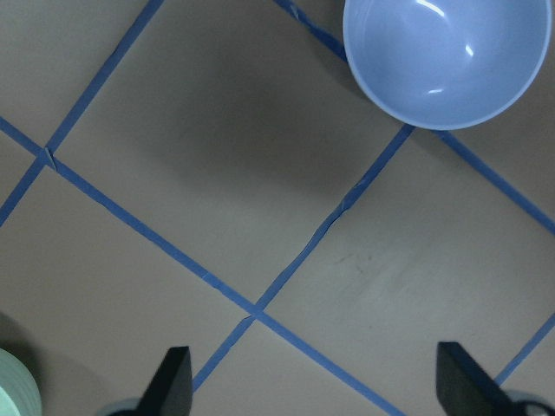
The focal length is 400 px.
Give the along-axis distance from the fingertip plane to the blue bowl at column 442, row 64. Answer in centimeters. 18.8 centimeters.
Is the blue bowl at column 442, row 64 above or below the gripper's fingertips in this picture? Above.
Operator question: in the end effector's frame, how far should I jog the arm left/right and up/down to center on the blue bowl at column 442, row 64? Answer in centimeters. Right by 11.9 centimeters, up by 15.6 centimeters.
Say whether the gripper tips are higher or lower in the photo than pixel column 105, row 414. Higher.
